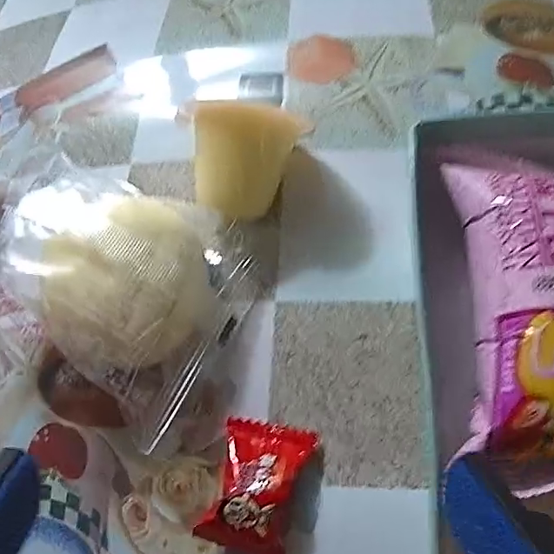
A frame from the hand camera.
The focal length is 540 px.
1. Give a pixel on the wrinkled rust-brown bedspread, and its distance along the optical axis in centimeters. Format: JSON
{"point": null, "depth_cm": null}
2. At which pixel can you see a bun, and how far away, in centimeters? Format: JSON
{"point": [124, 289], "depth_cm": 16.1}
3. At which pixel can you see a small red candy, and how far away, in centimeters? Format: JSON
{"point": [259, 490], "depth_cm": 15.2}
